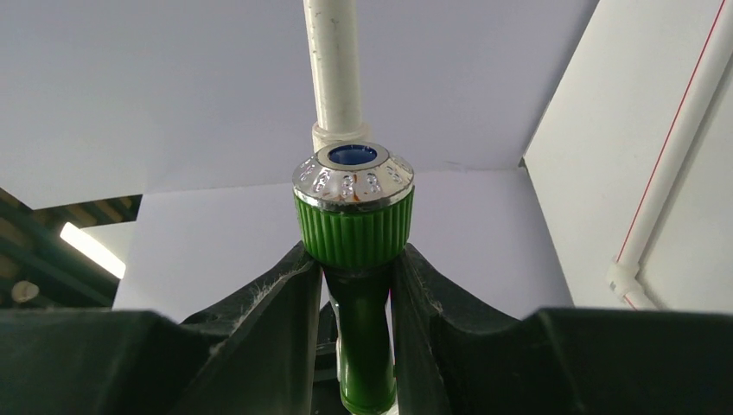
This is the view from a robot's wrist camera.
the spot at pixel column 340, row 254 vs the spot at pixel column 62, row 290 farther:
the spot at pixel column 62, row 290
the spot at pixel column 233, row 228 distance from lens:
34.2 inches
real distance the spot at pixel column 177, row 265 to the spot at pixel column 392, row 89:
23.6 inches
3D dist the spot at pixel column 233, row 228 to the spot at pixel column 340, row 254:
32.1 inches
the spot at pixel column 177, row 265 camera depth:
32.5 inches
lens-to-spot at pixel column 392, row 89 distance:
27.9 inches
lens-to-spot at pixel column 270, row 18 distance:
22.5 inches
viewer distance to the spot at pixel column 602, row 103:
22.3 inches
